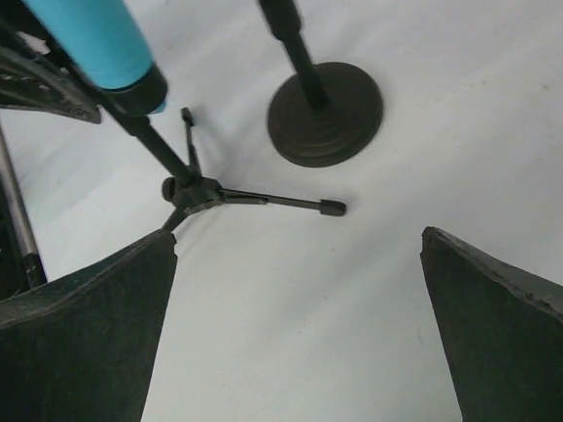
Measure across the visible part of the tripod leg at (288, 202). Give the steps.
Physical size ≈ 10.5 cm
Edge pixels: (223, 195), (345, 209)
Size in the image = √((345 - 223)² + (209 - 195)²) = 123 px
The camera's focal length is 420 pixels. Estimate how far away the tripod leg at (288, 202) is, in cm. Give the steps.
Depth = focal length · physical size / size in the image = 420 · 10.5 / 123 = 35.9 cm
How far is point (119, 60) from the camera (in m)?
0.176
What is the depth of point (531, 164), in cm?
31.6
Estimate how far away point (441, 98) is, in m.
0.367
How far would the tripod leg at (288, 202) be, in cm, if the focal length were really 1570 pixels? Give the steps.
Depth = focal length · physical size / size in the image = 1570 · 10.5 / 123 = 134.0 cm
